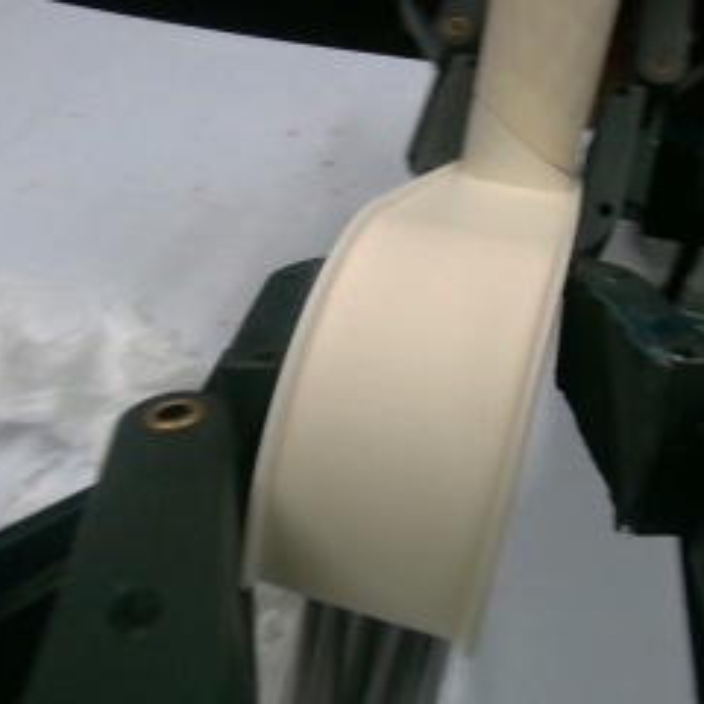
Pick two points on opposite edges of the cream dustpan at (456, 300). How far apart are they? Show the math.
Physical size ≈ 3.3 cm
Edge pixels: (323, 268), (551, 324)
Apparent size = sqrt((551 - 323)^2 + (324 - 268)^2) = 235 px
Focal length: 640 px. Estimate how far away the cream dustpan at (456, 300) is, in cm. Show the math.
Distance = focal length * physical size / apparent size = 640 * 3.3 / 235 = 9.0 cm
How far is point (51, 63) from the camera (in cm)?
41.2
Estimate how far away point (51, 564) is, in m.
0.070
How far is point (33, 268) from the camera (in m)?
0.280
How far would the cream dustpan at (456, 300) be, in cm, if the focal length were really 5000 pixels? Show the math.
Distance = focal length * physical size / apparent size = 5000 * 3.3 / 235 = 70.2 cm
